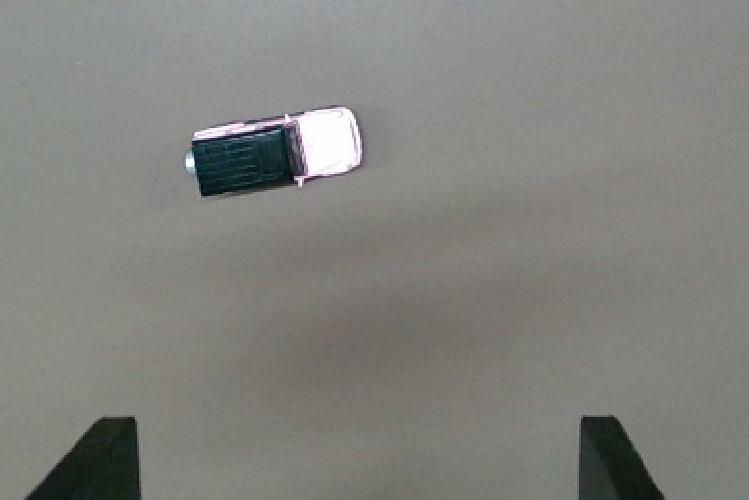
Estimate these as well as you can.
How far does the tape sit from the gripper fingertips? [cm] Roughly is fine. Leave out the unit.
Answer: Not in view.
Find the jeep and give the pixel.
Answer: column 277, row 156
